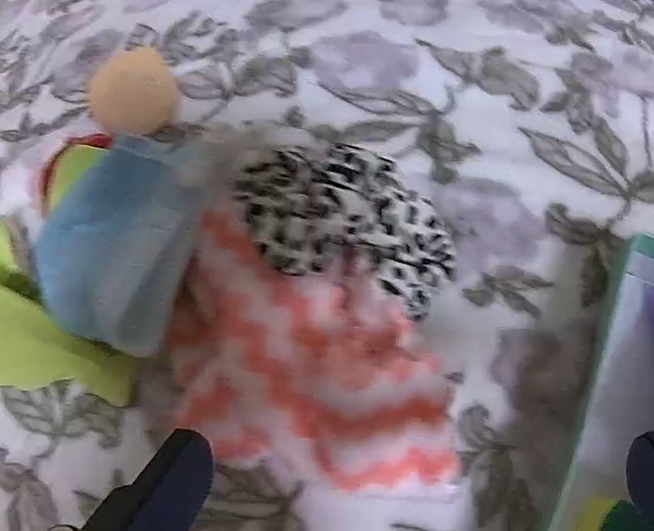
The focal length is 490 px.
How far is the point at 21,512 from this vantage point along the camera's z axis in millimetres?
174

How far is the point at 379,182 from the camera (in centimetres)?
15.0

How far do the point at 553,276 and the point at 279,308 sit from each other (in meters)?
0.117

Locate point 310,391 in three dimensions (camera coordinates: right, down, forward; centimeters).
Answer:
(-0.5, 3.6, 13.8)

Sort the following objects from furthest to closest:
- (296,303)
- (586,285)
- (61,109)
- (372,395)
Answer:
(61,109) → (586,285) → (296,303) → (372,395)

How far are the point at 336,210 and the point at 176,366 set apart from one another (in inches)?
3.82

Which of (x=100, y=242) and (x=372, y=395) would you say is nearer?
(x=372, y=395)

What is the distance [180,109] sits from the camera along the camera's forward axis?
26.0 centimetres

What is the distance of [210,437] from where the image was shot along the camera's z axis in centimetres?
15.4

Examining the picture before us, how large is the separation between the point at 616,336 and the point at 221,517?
0.173 metres

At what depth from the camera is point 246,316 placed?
0.154 meters

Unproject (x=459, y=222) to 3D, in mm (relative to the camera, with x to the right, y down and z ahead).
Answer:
(57, -19, 207)

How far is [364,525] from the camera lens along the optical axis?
0.522 feet

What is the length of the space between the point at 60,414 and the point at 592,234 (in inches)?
10.07

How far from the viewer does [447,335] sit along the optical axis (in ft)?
0.613

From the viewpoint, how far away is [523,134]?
22.5 cm

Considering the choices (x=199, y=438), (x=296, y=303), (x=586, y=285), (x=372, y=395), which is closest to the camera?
(x=199, y=438)

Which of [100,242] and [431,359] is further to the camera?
[100,242]

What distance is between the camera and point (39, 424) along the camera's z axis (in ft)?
0.630

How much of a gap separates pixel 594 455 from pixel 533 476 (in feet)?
0.082

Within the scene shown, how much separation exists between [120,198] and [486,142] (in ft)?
0.547

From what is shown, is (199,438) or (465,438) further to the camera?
(465,438)

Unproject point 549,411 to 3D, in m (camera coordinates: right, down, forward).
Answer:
(0.084, 0.056, 0.167)
